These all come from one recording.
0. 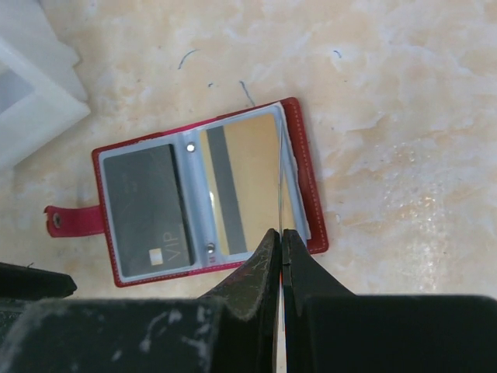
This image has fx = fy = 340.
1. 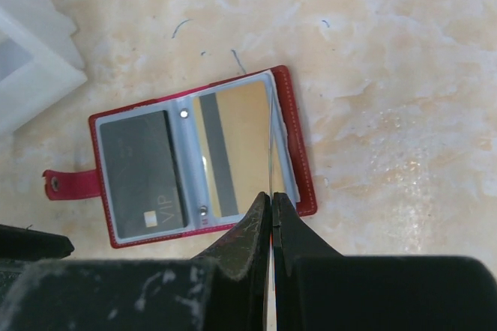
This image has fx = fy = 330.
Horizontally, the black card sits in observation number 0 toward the left.
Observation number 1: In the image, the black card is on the left.
